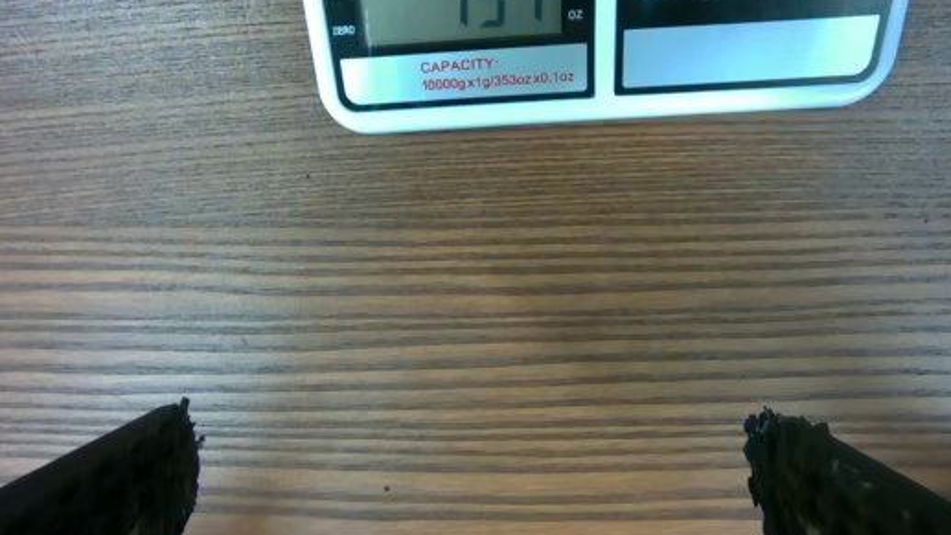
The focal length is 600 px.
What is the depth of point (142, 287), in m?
0.197
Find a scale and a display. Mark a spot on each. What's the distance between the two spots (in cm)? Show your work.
Scale: pixel (508, 11), depth ≈ 15.1 cm
Display: pixel (442, 0), depth ≈ 15.0 cm
Difference in the image plane ≈ 1.7 cm
Depth difference = 15.1 − 15.0 = 0.1 cm
Distance = √(difference in the image plane² + depth difference²) = √(1.7² + 0.1²) = 1.7 cm
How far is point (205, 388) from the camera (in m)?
0.209
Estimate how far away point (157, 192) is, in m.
0.187
